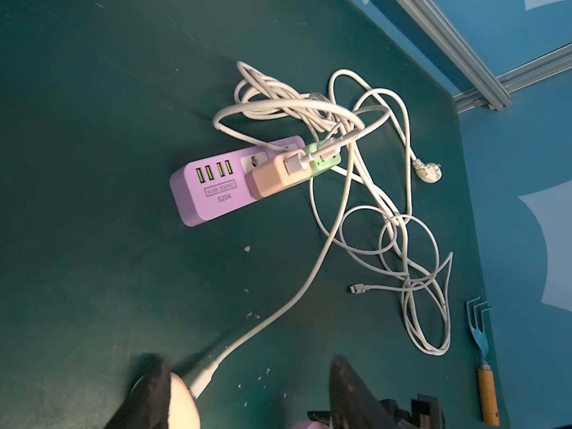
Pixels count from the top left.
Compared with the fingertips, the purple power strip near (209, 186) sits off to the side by 3.4 centimetres left.
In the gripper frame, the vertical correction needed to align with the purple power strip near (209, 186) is 2.3 centimetres down.
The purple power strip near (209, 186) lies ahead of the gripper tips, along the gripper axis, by 16.7 centimetres.
